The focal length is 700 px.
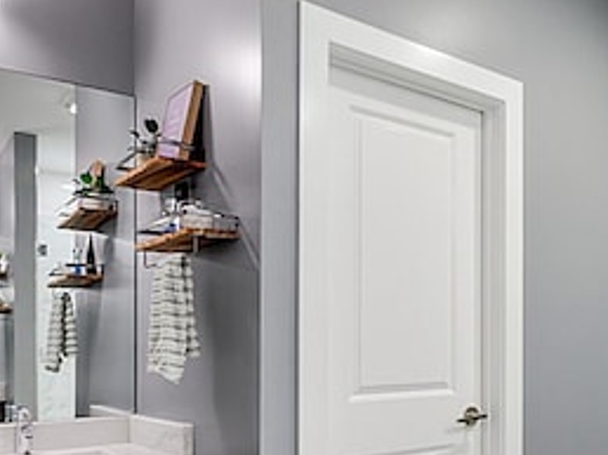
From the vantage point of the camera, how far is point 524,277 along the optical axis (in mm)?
2569

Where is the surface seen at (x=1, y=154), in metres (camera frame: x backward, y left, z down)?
(-2.90, 1.05, -0.23)

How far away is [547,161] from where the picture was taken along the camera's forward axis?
2718mm

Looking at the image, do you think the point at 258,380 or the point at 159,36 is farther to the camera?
the point at 159,36

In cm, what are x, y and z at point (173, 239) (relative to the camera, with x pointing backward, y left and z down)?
(-227, 37, 5)

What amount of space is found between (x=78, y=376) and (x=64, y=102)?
1.04m

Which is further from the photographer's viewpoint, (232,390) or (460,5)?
(460,5)

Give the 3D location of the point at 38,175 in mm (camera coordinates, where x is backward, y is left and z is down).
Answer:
(-2971, 958, -162)

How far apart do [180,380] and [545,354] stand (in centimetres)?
136

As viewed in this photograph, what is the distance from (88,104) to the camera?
3013 mm

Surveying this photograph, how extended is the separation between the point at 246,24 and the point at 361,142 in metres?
0.48

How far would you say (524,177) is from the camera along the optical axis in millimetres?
2634

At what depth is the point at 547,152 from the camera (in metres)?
2.72

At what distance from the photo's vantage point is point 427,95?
2561 mm

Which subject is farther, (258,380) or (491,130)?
(491,130)

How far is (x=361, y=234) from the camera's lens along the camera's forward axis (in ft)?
7.61

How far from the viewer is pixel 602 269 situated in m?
2.82

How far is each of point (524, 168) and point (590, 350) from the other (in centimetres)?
81

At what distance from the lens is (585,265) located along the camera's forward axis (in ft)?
9.08

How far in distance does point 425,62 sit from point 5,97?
1529 millimetres

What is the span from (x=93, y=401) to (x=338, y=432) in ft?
3.73
